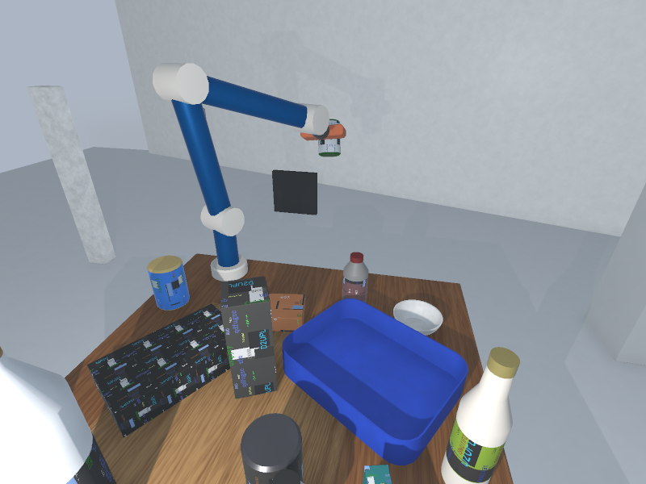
The camera is separated from the can near (271, 448) by 41 centimetres.
In the depth comparison of the surface at (49, 454) and the surface at (264, 390), the closer one is the surface at (49, 454).
The bottle near (355, 278) lies at roughly 77 centimetres from the camera.
Along the camera's viewing axis, the surface at (177, 68) is 64 centimetres out.
The camera depth at the surface at (382, 354) is 68 centimetres.
